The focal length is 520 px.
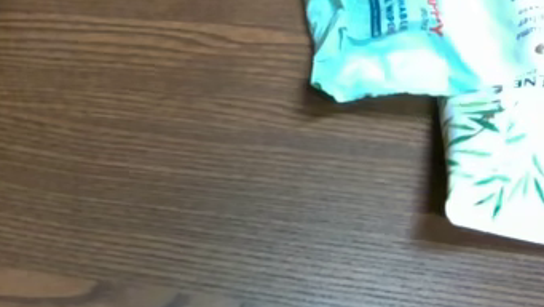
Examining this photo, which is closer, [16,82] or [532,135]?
[532,135]

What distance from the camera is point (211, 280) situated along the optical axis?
239 millimetres

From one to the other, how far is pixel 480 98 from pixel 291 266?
0.385 feet

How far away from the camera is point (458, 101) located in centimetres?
26.7

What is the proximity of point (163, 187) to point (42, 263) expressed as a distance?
71mm

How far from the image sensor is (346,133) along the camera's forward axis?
0.923ft

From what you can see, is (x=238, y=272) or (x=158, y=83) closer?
(x=238, y=272)

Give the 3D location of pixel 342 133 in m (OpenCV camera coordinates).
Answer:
(0.035, -0.010, 0.281)

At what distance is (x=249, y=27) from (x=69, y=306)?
18.6 centimetres

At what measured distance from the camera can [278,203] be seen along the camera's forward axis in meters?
0.26

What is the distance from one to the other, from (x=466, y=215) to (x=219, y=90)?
0.453 feet

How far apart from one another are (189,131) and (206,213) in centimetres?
4.8

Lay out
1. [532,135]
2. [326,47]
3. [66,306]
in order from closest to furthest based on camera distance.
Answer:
[66,306] < [532,135] < [326,47]

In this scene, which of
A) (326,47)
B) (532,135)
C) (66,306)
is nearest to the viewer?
(66,306)

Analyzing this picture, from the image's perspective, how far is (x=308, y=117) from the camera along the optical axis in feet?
0.94

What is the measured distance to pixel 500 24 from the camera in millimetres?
282

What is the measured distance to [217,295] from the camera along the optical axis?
0.775ft

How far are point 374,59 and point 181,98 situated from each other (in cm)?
10.2

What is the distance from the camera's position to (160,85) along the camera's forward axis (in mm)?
290

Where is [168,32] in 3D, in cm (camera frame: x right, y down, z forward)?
(-6.2, -7.1, 30.8)

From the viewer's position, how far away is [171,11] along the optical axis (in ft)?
1.04

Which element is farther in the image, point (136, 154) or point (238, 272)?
point (136, 154)

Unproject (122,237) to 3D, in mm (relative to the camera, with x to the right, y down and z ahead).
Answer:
(-74, 41, 246)
